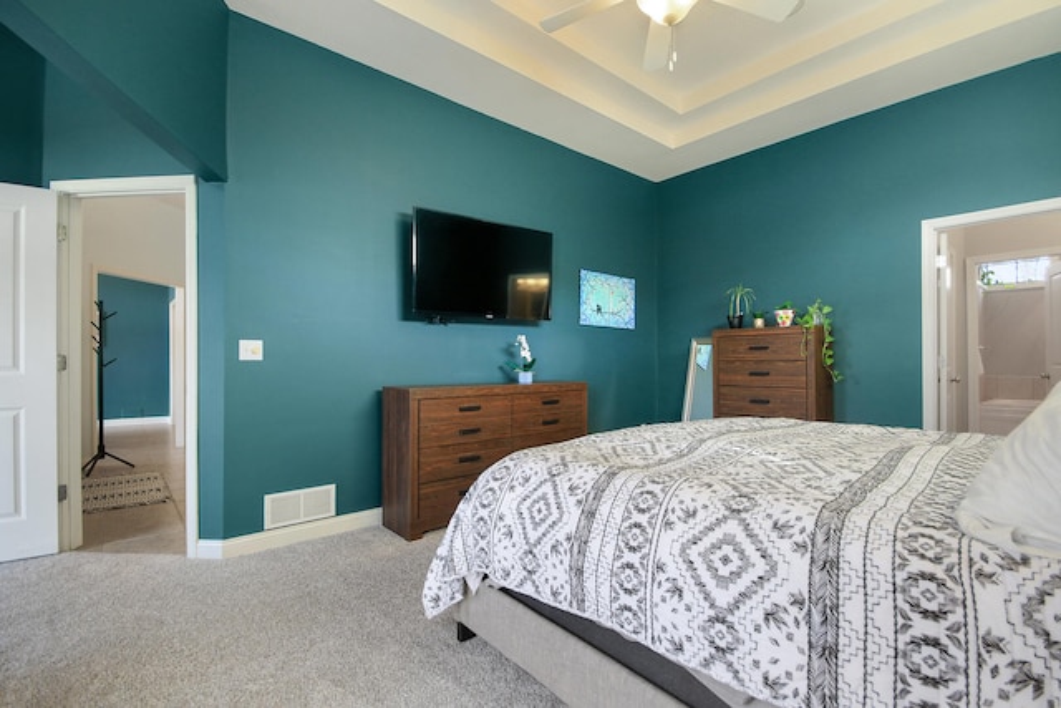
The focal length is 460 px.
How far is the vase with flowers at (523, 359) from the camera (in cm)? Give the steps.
Opposite edges: (522, 334), (524, 384)
True span ~ 39.1 cm
Apparent span = sqrt((524 - 522)**2 + (384 - 334)**2) = 50 px
Distance = focal length * true span / apparent span = 460 * 39.1 / 50 = 359.7 cm
